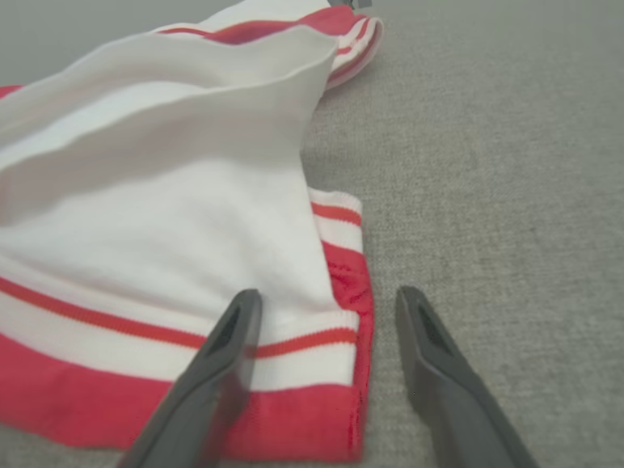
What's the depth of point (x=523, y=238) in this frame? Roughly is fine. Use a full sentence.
From the lens, point (x=523, y=238) is about 10 cm away.
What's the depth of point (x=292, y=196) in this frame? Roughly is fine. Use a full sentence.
From the lens, point (x=292, y=196) is about 11 cm away.
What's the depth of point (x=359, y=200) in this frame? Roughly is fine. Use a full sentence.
From the lens, point (x=359, y=200) is about 13 cm away.
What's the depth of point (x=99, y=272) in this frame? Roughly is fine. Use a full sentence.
From the lens, point (x=99, y=272) is about 10 cm away.
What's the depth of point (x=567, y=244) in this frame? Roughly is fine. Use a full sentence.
From the lens, point (x=567, y=244) is about 10 cm away.
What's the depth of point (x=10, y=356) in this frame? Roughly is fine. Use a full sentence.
From the lens, point (x=10, y=356) is about 10 cm away.
